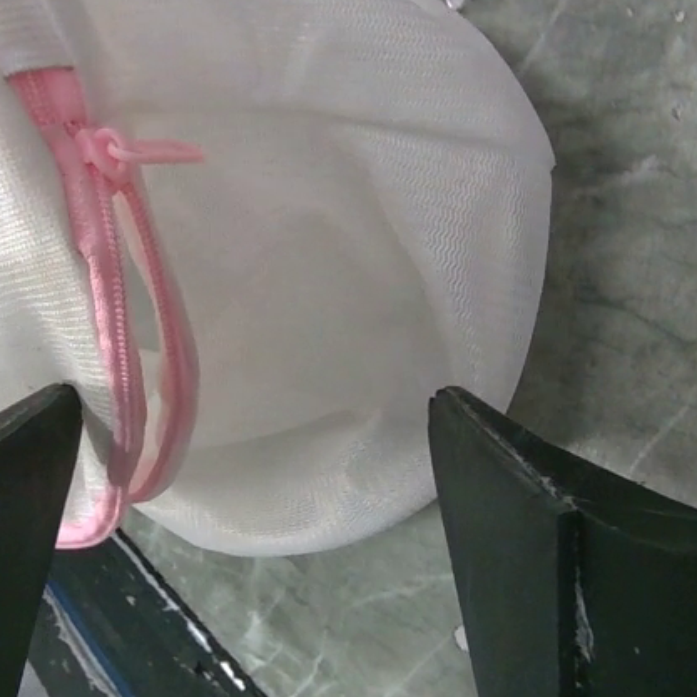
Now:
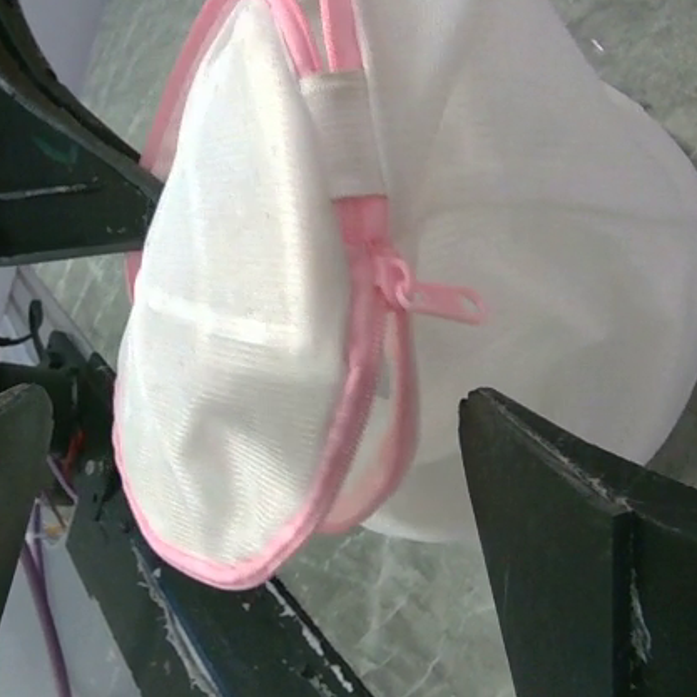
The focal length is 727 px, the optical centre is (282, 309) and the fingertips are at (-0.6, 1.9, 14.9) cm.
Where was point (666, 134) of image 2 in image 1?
[470, 26]
